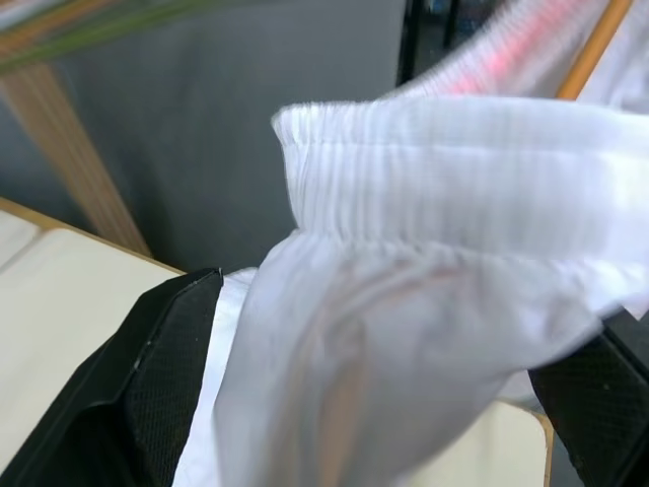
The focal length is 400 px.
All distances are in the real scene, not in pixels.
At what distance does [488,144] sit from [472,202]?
0.41 inches

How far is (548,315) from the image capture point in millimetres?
67

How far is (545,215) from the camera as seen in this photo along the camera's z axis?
6.6 cm

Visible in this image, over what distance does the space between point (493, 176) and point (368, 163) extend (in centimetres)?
2.4

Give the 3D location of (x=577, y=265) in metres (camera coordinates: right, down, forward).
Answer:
(0.043, 0.004, 0.066)

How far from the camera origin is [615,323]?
0.215 feet

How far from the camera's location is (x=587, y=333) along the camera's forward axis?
0.220ft

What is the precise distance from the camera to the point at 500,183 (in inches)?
2.68

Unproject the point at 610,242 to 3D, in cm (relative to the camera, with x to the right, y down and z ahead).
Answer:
(4.8, 0.0, 6.6)

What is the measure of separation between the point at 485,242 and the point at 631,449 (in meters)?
0.039

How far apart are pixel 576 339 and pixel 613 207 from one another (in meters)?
0.023

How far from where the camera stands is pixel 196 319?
0.278ft

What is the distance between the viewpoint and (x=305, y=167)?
0.091m

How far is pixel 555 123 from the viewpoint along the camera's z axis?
6.6 cm

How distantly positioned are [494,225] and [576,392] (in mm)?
34

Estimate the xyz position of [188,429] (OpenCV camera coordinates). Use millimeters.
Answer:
(-27, 37, 79)

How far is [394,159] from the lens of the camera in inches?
3.06

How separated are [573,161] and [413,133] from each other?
27 millimetres
